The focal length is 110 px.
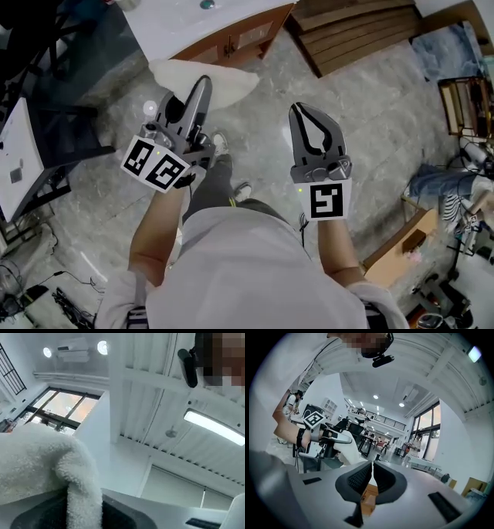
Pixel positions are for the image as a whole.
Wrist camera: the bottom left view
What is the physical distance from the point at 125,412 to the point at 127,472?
4.357ft

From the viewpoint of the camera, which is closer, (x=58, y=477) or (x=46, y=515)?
(x=46, y=515)

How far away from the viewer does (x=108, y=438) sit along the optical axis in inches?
117.93

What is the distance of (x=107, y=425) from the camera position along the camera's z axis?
10.555ft

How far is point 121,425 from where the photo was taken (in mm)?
2700

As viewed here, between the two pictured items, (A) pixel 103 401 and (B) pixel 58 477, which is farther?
(A) pixel 103 401

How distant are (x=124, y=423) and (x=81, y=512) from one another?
2.538 meters

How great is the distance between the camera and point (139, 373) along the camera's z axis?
1.555m

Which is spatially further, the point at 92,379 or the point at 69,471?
the point at 92,379

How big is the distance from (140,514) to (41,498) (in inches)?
2.71

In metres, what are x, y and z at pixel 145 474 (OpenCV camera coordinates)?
(0.555, 0.963, 2.642)

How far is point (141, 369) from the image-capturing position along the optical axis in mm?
1521

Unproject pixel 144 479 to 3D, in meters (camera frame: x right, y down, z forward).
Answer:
(0.537, 1.062, 2.572)

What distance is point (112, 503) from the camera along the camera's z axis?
0.073 metres

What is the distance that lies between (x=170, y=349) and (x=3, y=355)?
5.178 metres

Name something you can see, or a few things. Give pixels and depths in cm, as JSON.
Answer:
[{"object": "cloth", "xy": [25, 468], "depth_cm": 6.3}]

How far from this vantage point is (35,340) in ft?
9.035

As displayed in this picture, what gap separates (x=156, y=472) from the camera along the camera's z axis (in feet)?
9.273
